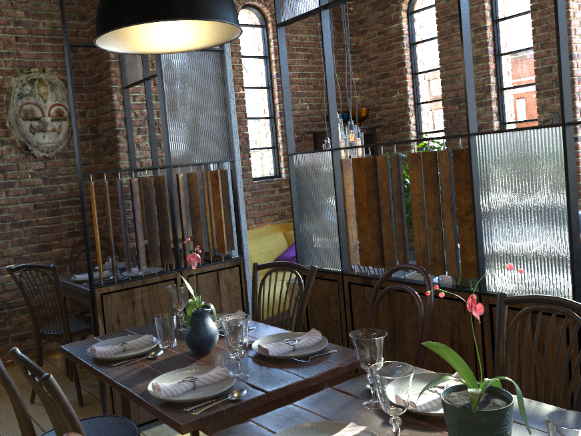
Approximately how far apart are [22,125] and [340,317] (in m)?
2.94

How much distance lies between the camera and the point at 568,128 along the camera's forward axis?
78.3 inches

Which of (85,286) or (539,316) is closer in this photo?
(539,316)

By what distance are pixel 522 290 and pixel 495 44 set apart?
12.8 ft

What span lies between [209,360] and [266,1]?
4.64 meters

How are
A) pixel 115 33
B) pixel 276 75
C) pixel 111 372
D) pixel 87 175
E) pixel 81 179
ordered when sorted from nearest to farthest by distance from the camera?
pixel 111 372 → pixel 115 33 → pixel 81 179 → pixel 87 175 → pixel 276 75

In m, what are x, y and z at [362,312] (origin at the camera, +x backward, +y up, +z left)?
(-2.81, -0.44, -0.33)

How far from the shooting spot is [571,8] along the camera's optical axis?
488 centimetres

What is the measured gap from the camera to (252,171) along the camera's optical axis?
5.95m

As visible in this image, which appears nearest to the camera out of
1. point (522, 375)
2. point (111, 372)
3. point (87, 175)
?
point (522, 375)

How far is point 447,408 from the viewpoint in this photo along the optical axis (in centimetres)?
122

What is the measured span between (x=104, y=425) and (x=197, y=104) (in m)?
1.86

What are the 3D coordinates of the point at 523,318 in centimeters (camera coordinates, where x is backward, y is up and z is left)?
(-219, -35, -82)

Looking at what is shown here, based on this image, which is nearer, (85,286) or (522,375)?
(522,375)

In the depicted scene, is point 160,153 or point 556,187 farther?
point 160,153

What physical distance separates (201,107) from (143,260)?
94 cm

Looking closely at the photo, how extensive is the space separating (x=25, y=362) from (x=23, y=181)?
10.5 feet

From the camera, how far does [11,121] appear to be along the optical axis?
4286 millimetres

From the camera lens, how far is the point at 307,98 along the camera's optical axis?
6219 mm

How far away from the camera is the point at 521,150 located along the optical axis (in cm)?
213

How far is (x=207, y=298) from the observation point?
11.3 ft

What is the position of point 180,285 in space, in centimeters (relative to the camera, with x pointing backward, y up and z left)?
(-246, -28, 46)

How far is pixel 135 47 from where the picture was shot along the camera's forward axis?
223cm
